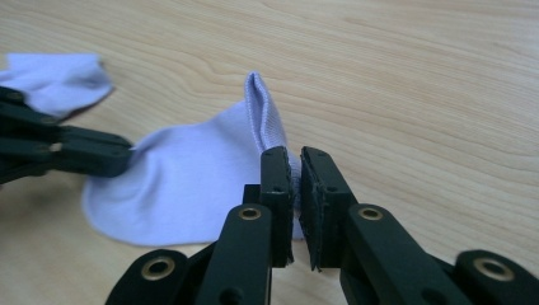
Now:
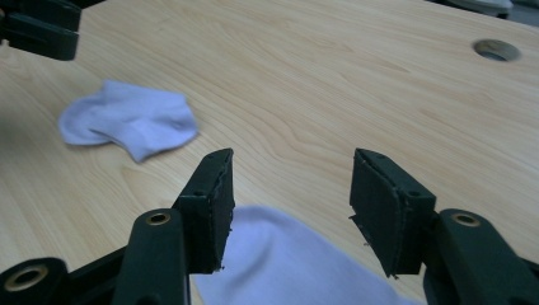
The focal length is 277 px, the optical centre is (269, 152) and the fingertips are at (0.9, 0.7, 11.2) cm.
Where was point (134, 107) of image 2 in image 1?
[42, 75]
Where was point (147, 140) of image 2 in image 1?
[57, 103]
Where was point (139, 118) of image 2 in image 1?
[49, 84]
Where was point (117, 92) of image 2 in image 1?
[24, 63]
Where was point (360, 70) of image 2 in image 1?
out of view
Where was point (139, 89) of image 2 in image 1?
[46, 57]
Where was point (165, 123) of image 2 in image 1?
[77, 84]
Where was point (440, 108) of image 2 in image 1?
[365, 13]
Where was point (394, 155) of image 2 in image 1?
[315, 67]
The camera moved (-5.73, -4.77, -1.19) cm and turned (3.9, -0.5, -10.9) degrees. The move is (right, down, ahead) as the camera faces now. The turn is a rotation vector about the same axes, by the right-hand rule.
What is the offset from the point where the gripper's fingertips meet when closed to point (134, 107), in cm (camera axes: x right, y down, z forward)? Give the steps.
Same point in image 1: (42, 75)
Lens distortion: small
With the camera's turn undone = (42, 75) rotated by (-3.9, 0.5, 10.9) degrees = (67, 55)
Disparity in x = 67 - 134 = -67 px
Pixels from centre = 67 - 269 = -202 px
Depth = (focal length * move right - pixels from centre * move ahead) / disparity = (277 * (-5.73) - (-202) * (-1.19)) / (-67) = (-1587.21 - 240.38) / (-67) = -1827.59 / (-67) = 27.3 cm
Right of the camera = (x - centre x) * depth / focal length = (134 - 269) * 27.3 / 277 = -13.3 cm
Down from the camera = (y - centre y) * depth / focal length = (107 - 152) * 27.3 / 277 = -4.4 cm
From the fingertips = (right, down, depth) - fingertips = (-13.3, -4.4, 27.3) - (0.9, 0.7, 11.2) = (-14.2, -5.1, 16.1) cm
Would the fingertips close on that exact spot? no
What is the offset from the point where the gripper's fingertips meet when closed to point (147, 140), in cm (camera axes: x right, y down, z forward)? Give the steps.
Same point in image 1: (57, 103)
Lens distortion: small
With the camera's turn undone = (57, 103) rotated by (-3.9, 0.5, 10.9) degrees = (75, 84)
Disparity in x = 75 - 147 = -72 px
Pixels from centre = 75 - 269 = -194 px
Depth = (focal length * move right - pixels from centre * move ahead) / disparity = (277 * (-5.73) - (-194) * (-1.19)) / (-72) = (-1587.21 - 230.86) / (-72) = -1818.07 / (-72) = 25.3 cm
Right of the camera = (x - centre x) * depth / focal length = (147 - 269) * 25.3 / 277 = -11.1 cm
Down from the camera = (y - centre y) * depth / focal length = (140 - 152) * 25.3 / 277 = -1.1 cm
From the fingertips = (right, down, depth) - fingertips = (-11.1, -1.1, 25.3) - (0.9, 0.7, 11.2) = (-12.0, -1.8, 14.1) cm
Would the fingertips close on that exact spot? no
